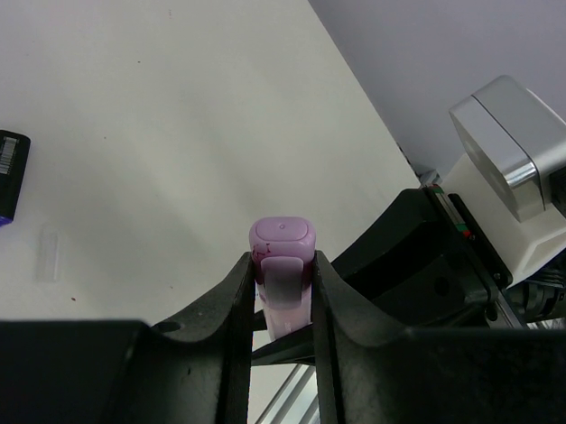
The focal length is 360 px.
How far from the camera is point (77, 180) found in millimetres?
315

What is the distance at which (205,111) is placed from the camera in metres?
0.418

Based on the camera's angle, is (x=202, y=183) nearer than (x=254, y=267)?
No

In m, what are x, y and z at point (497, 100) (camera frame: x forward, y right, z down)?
(0.123, 0.075, -0.039)

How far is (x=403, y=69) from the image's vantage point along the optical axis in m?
0.643

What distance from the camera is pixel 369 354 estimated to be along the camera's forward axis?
0.146ft

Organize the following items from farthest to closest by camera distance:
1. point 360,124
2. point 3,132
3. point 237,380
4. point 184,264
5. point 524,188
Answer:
point 360,124 → point 184,264 → point 3,132 → point 524,188 → point 237,380

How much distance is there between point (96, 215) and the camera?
1.040 feet

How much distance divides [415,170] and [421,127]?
9.3 centimetres

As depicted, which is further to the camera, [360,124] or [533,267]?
[360,124]

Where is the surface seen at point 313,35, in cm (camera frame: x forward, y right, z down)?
(59.1, 5.2, -29.6)

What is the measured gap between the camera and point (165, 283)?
337mm

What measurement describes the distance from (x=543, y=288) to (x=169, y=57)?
0.414 metres

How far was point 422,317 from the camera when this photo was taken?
148 mm

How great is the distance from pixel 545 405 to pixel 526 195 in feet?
0.357

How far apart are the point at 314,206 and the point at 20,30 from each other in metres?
0.361

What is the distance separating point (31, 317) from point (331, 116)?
1.508 ft

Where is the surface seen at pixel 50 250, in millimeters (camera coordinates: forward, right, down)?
(289, -191, 32)

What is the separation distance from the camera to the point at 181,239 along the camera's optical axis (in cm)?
35.9

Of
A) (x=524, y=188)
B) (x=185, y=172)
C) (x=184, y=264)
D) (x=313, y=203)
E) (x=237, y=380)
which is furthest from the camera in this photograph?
(x=313, y=203)

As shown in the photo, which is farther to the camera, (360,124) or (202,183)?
(360,124)

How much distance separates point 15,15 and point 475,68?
0.619 meters

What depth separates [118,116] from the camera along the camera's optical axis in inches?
13.94
